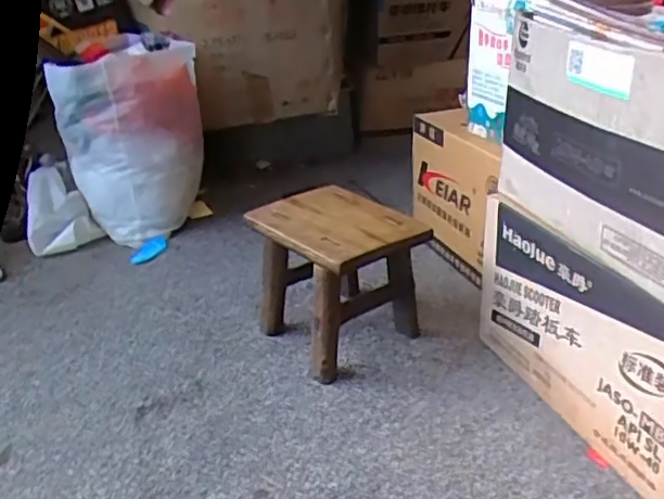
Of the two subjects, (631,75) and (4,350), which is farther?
(4,350)

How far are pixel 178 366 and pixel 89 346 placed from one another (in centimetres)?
17.0

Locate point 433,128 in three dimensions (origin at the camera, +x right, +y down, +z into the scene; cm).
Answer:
(19.3, -23.1, 128.7)

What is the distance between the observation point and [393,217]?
1029 mm

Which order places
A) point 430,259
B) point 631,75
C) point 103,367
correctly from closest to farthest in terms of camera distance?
point 631,75, point 103,367, point 430,259

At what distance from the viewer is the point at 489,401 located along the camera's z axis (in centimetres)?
93.2

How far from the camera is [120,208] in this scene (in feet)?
4.913

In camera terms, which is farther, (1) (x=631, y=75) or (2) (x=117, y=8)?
(2) (x=117, y=8)

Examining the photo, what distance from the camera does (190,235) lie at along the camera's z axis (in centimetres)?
152.3

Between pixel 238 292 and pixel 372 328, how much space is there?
0.279m

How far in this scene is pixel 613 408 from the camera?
78.1 cm

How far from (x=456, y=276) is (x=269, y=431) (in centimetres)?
52.2

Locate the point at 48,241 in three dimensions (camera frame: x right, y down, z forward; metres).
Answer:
(-0.601, -0.017, 1.429)

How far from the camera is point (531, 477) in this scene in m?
0.793

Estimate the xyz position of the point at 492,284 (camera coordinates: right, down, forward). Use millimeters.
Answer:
(238, 52, 1004)

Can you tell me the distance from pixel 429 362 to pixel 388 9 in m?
1.429

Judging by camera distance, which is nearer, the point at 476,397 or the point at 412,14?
the point at 476,397

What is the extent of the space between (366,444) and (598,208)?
1.316 feet

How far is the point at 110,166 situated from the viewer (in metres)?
1.470

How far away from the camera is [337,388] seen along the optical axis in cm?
96.7

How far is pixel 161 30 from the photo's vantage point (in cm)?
168.2

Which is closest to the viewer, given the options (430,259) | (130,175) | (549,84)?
(549,84)

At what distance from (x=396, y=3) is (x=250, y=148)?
2.315 ft
